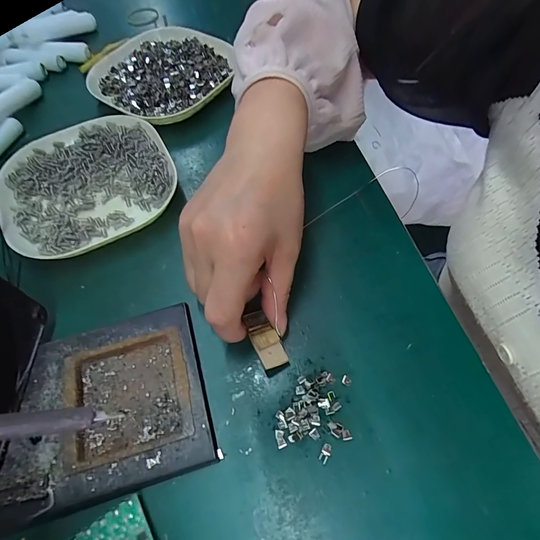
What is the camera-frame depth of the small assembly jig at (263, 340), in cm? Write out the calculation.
Opposite edges: (251, 312), (278, 367)
Real span parallel to the image plane ≈ 4.0 cm
Apparent span = √((278 - 251)² + (367 - 312)²) = 61 px
Focal length ≈ 350 px
Depth = focal length × real span / apparent span = 350 × 4.0 / 61 = 23.0 cm
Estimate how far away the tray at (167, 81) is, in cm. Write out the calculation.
Opposite edges: (86, 75), (233, 75)
Real span parallel to the image plane ≈ 15.9 cm
Apparent span = 233 - 86 = 147 px
Depth = focal length × real span / apparent span = 350 × 15.9 / 147 = 37.9 cm
